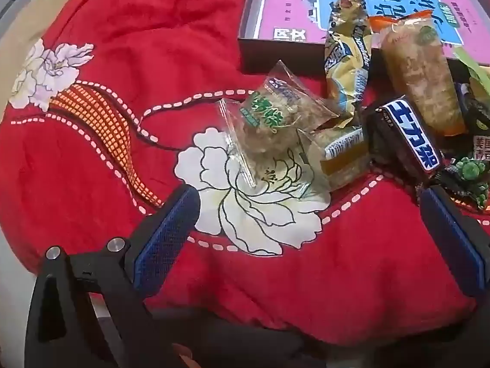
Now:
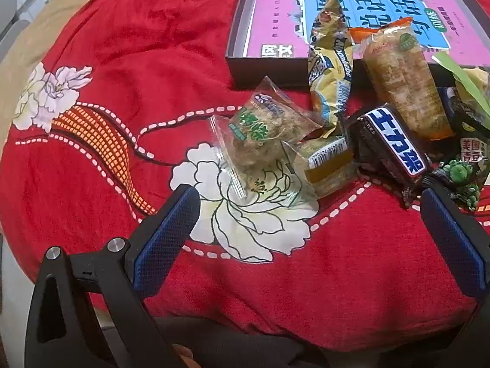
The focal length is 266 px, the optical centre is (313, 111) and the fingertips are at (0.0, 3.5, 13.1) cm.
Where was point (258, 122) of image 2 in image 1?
[272, 108]
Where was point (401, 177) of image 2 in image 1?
[415, 172]
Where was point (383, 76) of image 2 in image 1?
[402, 68]
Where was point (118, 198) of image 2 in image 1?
[117, 184]
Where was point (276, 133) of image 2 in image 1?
[291, 120]
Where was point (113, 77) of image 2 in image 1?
[116, 55]
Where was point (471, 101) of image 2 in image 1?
[486, 99]
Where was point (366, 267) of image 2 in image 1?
[375, 262]
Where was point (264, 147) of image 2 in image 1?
[278, 135]
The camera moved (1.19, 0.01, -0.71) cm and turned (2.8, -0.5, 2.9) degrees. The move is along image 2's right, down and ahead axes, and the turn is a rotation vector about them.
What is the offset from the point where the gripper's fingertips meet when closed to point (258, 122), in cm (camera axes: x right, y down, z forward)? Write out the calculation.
Match in image 1: (272, 108)
Lens distortion: small
With the camera's turn undone = (272, 108) rotated by (-2.8, 0.5, -2.9) degrees = (275, 123)
Disparity in x = 275 - 258 = 17 px
Pixels from centre = 275 - 313 = -38 px
Depth = (focal length * move right - pixels from centre * move ahead) / disparity = (266 * 1.19 - (-38) * (-0.71)) / 17 = (316.54 - 26.98) / 17 = 289.56 / 17 = 17.0 cm
Right of the camera = (x - centre x) * depth / focal length = (258 - 313) * 17.0 / 266 = -3.5 cm
Down from the camera = (y - centre y) * depth / focal length = (122 - 111) * 17.0 / 266 = 0.7 cm
Offset = (right, down, depth) - fingertips = (-3.5, 0.7, 17.0) - (0.0, 3.5, 13.1) = (-3.5, -2.8, 3.9) cm
Between the fingers? no
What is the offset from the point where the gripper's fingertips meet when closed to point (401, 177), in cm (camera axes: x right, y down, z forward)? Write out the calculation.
Match in image 1: (415, 172)
Lens distortion: too large to triangulate
Estimated depth: about 16.8 cm
Right of the camera: about 5.9 cm
Down from the camera: about 4.5 cm
Offset = (right, down, depth) - fingertips = (5.9, 4.5, 16.8) - (0.0, 3.5, 13.1) = (5.9, 1.0, 3.7) cm
Between the fingers? no
